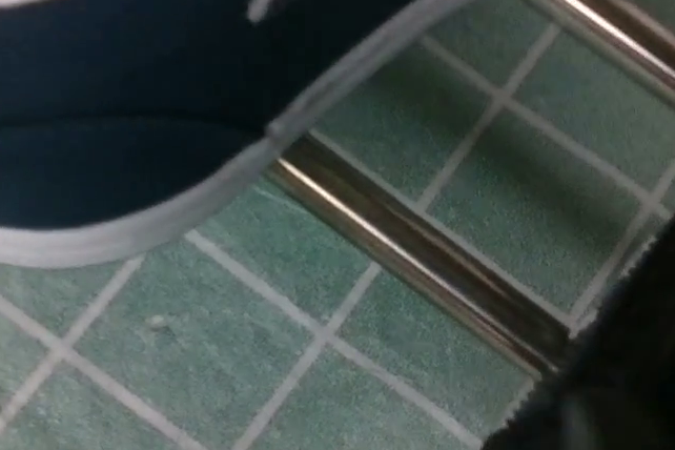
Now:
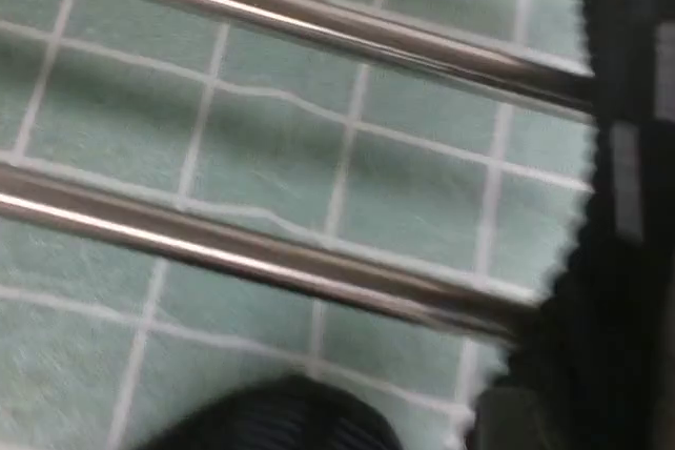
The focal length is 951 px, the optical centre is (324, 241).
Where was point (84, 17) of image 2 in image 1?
[541, 85]
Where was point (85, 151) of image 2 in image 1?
[492, 233]
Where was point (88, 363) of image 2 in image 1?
out of view
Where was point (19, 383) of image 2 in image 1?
out of view
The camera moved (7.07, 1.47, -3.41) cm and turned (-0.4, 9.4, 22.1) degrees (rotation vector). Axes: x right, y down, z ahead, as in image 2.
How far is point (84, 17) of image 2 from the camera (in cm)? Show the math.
Same point in image 1: (541, 85)
Lens distortion: small
With the camera's turn undone = (541, 85) rotated by (0.4, -9.4, -22.1) degrees = (311, 42)
Parallax in x = 311 - 84 = 227 px
Pixels from centre = 311 - 324 = -13 px
Depth = (focal length * move right - pixels from centre * move ahead) / parallax = (951 * 7.07 - (-13) * (-3.41)) / 227 = (6723.57 - 44.33) / 227 = 6679.24 / 227 = 29.4 cm
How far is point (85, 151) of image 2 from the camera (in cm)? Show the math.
Same point in image 1: (492, 233)
Lens distortion: small
With the camera's turn undone = (492, 233) rotated by (0.4, -9.4, -22.1) degrees = (322, 194)
Parallax in x = 322 - 85 = 237 px
Pixels from centre = 322 - 324 = -2 px
Depth = (focal length * move right - pixels from centre * move ahead) / parallax = (951 * 7.07 - (-2) * (-3.41)) / 237 = (6723.57 - 6.82) / 237 = 6716.75 / 237 = 28.3 cm
